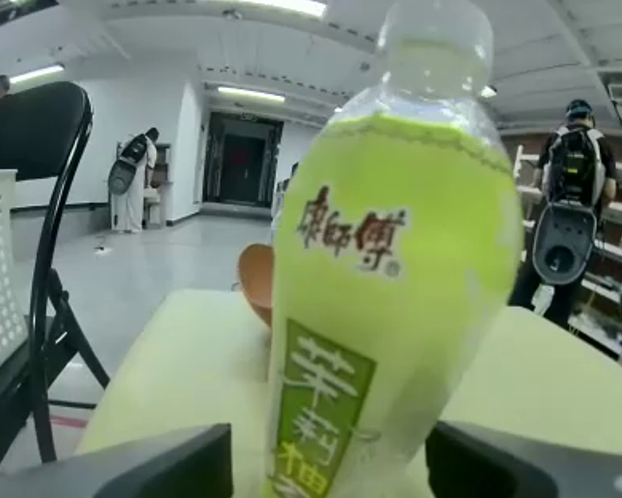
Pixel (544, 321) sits 0.550 meters from the camera.
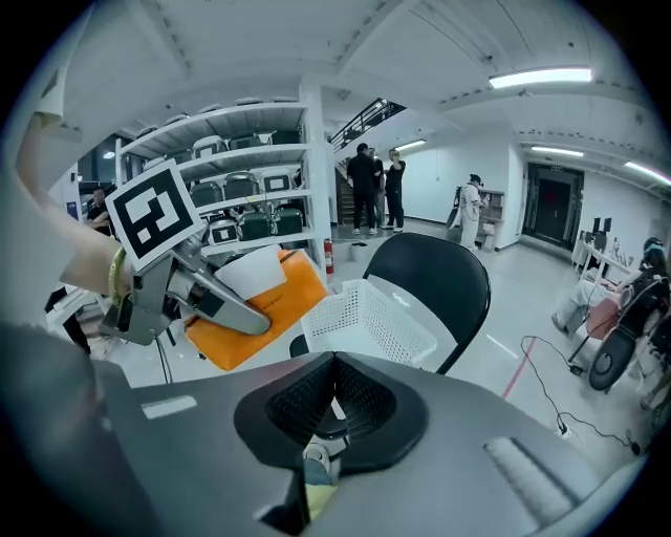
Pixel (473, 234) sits 2.493 meters from the camera.
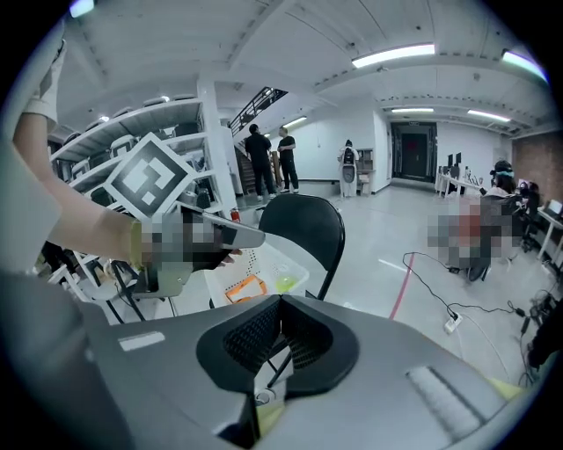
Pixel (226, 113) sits 5.722 meters from the camera.
